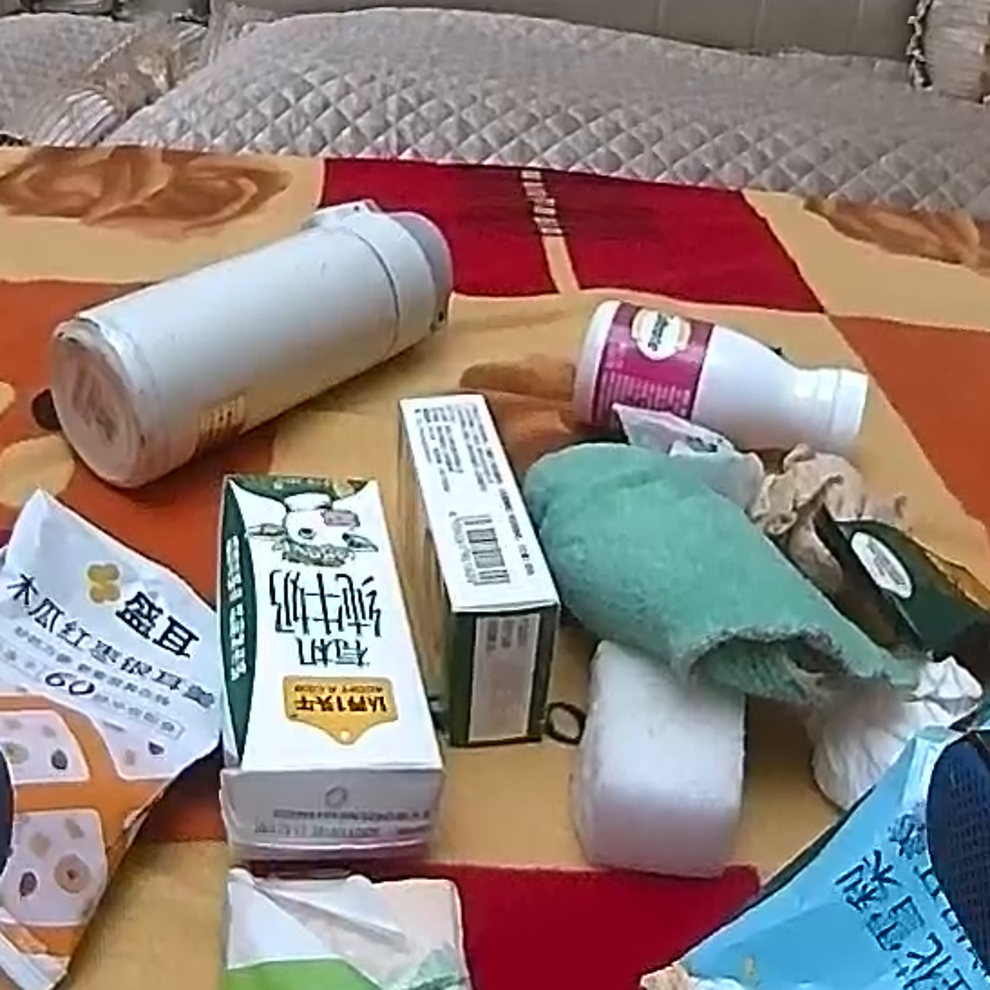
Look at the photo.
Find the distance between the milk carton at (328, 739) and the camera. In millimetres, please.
244

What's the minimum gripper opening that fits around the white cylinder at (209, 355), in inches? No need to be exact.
2

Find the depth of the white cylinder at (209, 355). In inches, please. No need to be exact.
15

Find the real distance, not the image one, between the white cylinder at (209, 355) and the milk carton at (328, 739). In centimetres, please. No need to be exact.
17

